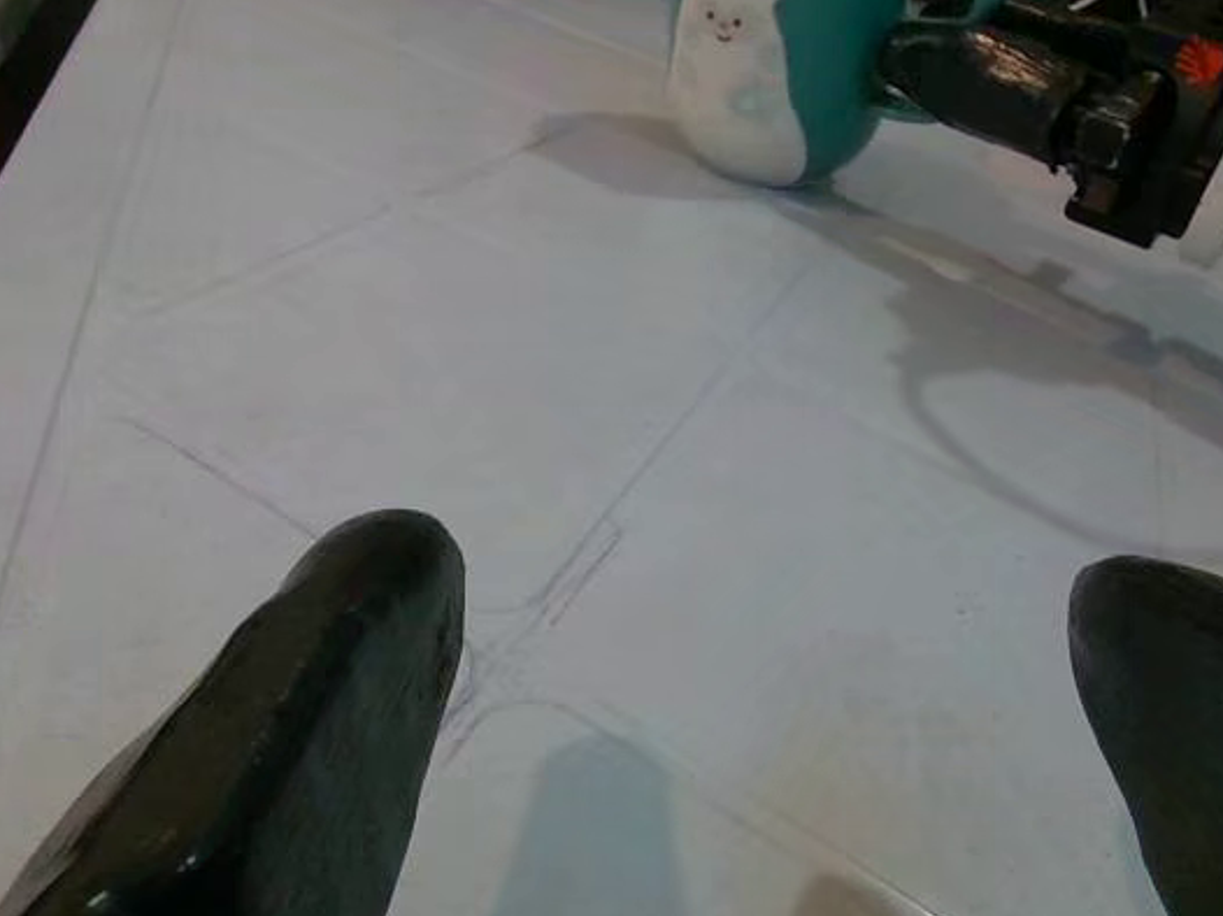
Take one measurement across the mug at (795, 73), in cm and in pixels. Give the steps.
Actual span ≈ 6.4 cm
Edge pixels: (668, 73), (873, 73)
Span in pixels = 873 - 668 = 205 px
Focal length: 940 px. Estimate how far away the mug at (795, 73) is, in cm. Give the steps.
Depth = focal length * actual span / span in pixels = 940 * 6.4 / 205 = 29.3 cm
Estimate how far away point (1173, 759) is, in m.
0.081
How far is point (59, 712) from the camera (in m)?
0.118
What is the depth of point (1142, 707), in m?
0.086
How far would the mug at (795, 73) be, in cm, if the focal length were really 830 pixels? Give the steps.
Depth = focal length * actual span / span in pixels = 830 * 6.4 / 205 = 25.9 cm
